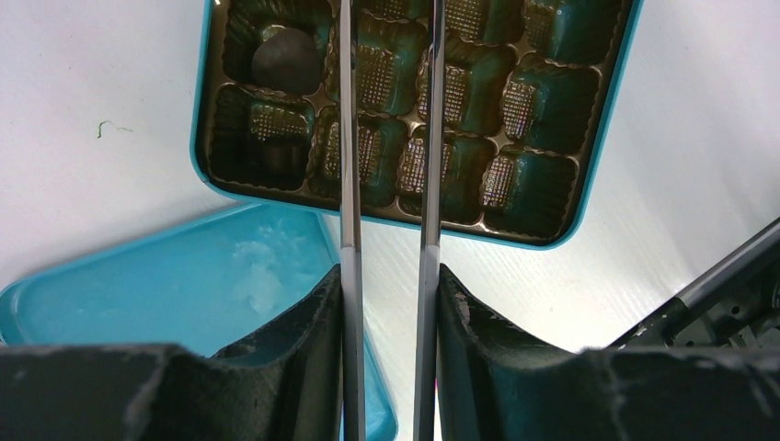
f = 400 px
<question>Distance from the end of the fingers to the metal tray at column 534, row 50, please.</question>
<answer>0.133 metres</answer>
